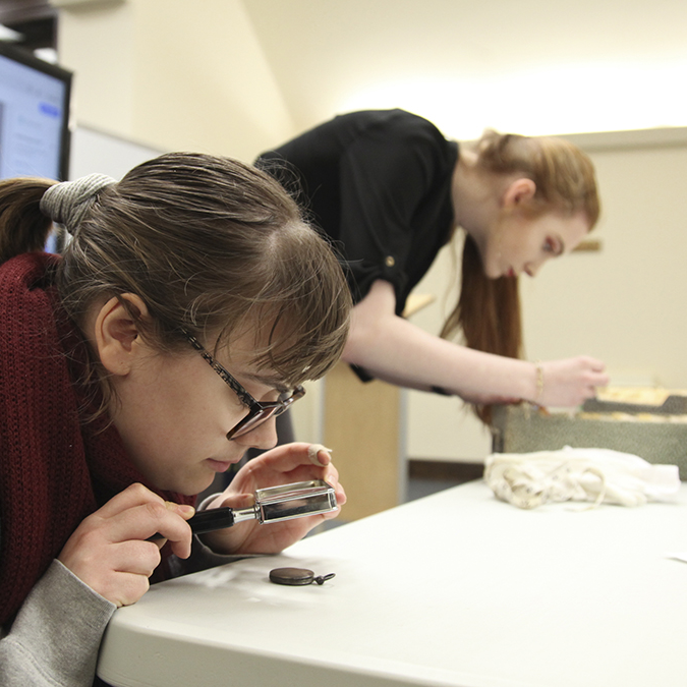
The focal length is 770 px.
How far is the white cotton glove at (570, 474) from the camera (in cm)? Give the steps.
Edge pixels: (484, 480), (679, 476)
True size: about 28.0 cm
Size in the image = sqrt((679 - 484)^2 + (480 - 476)^2) = 195 px
Distance from the camera = focal length * true size / size in the image = 770 * 28.0 / 195 = 110.6 cm
